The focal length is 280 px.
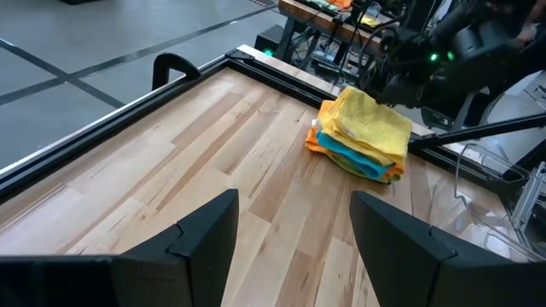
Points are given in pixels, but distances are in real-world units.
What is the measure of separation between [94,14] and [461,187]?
11.281 ft

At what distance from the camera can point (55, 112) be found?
1633mm

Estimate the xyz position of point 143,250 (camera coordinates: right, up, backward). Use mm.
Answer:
(-29, -21, -60)

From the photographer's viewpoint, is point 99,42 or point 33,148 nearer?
point 33,148

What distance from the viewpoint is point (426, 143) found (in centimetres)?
64.8

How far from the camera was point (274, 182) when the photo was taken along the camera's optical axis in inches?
17.95

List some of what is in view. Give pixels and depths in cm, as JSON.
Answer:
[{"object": "yellow towel", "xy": [374, 124], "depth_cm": 52.8}]

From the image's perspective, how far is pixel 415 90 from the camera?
18.57 inches

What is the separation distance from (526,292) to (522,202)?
73.0 centimetres

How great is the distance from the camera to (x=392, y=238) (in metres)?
0.075

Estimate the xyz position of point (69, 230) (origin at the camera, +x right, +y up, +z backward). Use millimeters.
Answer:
(-229, -83, -305)

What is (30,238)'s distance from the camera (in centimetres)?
28.7

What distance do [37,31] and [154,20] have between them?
114.0cm

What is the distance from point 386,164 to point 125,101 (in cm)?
192.2

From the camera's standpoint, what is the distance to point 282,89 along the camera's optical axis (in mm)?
697

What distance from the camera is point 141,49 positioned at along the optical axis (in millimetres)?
2516

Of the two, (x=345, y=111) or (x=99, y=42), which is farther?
(x=99, y=42)

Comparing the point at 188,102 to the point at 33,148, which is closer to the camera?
the point at 188,102
